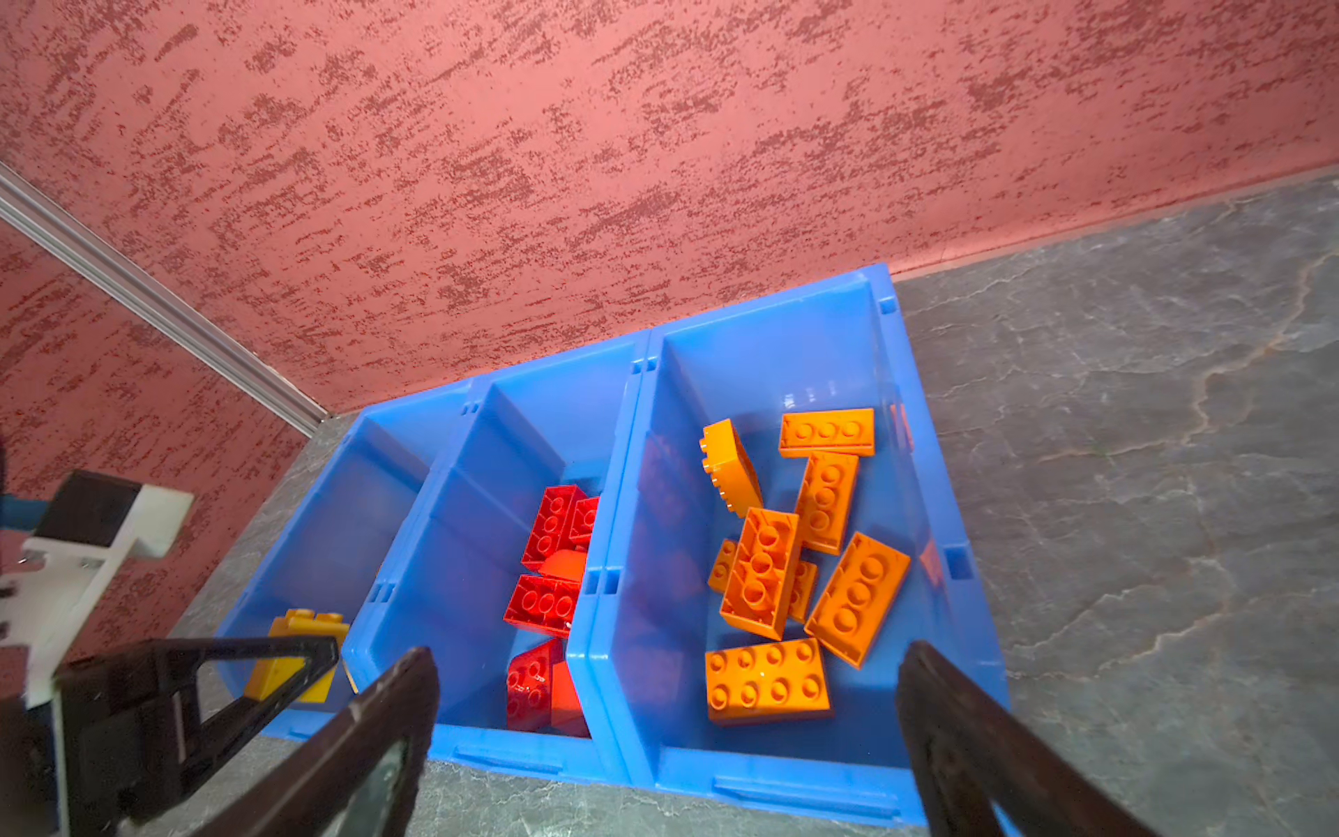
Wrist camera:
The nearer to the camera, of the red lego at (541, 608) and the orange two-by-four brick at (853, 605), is the orange two-by-four brick.
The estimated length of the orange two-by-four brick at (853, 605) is 6.4 centimetres.
